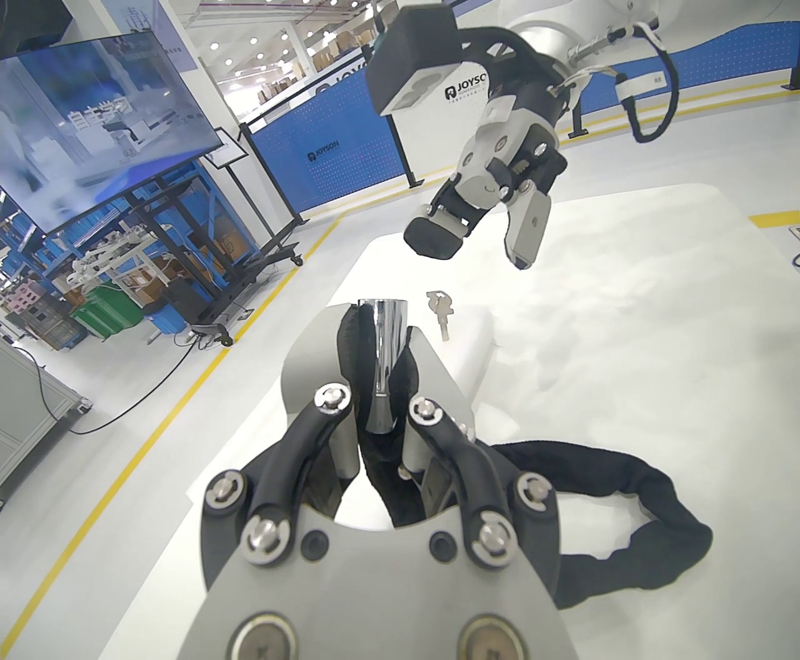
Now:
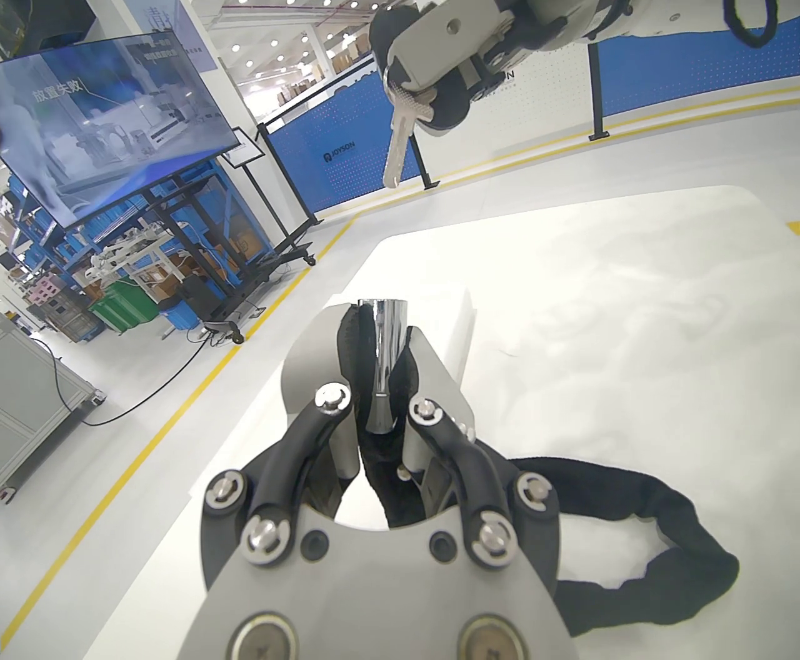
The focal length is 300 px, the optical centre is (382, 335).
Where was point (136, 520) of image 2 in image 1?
[131, 527]
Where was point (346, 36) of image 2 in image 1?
[326, 34]
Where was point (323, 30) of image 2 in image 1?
[303, 27]
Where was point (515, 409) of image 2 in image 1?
[505, 394]
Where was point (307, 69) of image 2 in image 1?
[287, 67]
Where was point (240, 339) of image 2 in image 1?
[229, 341]
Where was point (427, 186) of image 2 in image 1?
[412, 185]
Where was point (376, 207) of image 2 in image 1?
[362, 206]
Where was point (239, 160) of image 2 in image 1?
[222, 161]
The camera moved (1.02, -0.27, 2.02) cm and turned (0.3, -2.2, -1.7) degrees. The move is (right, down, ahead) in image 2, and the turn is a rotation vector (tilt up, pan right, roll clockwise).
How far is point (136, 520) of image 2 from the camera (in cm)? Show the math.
Match in image 1: (131, 527)
Lens distortion: too large to triangulate
Estimated depth ≈ 118.2 cm
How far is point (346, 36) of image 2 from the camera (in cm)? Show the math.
Match in image 1: (326, 34)
Lens distortion: too large to triangulate
Estimated depth ≈ 366.9 cm
